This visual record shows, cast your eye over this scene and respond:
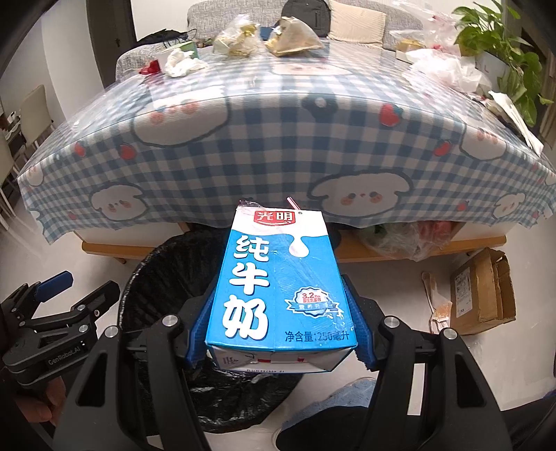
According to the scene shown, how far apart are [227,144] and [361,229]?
302 millimetres

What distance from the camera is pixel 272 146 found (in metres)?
0.188

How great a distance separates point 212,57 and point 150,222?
1.179 ft

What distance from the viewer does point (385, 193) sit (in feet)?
0.767

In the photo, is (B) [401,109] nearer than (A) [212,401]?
Yes

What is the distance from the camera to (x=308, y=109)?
157 mm

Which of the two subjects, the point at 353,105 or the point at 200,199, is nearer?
the point at 353,105

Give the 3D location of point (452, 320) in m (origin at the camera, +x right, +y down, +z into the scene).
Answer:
(0.479, 0.267, 0.420)

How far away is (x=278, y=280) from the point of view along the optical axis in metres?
0.102

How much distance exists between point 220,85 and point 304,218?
157mm

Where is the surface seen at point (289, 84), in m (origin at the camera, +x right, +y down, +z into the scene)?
(0.006, -0.128, 0.164)

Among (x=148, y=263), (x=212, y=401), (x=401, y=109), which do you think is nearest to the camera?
(x=401, y=109)

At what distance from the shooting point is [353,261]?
0.407 metres

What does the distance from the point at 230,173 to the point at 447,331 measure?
0.718 feet

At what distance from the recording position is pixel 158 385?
0.041 metres

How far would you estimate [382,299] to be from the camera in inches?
19.62

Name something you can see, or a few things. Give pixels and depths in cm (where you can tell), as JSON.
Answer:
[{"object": "milk carton", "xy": [278, 284], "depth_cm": 10.0}, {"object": "grey sofa", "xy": [263, 10]}, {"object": "leafy houseplant", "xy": [500, 35]}, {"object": "cushion", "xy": [358, 20]}, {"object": "pale floor", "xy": [104, 263], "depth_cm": 55.0}, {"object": "cardboard box", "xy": [483, 288]}]

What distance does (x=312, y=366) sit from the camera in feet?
0.272
